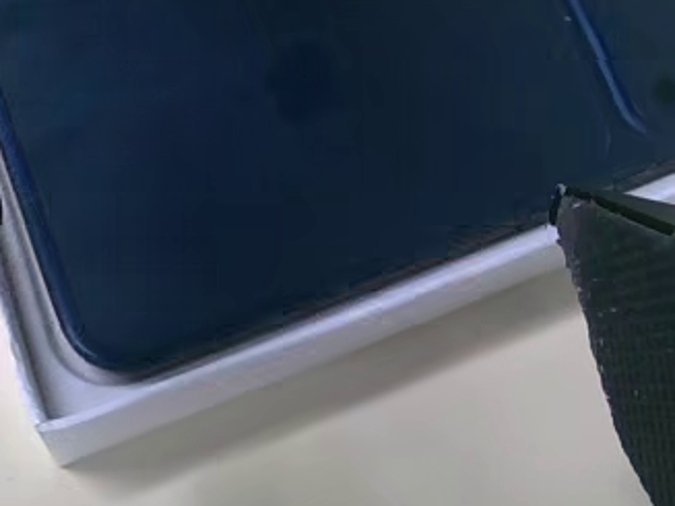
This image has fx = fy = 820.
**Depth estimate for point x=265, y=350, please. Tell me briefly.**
Point x=265, y=350 is at a depth of 15.1 centimetres.

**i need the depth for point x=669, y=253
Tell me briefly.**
Along the camera's viewing axis, point x=669, y=253 is 8.5 centimetres out.

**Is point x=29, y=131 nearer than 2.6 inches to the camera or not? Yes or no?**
no

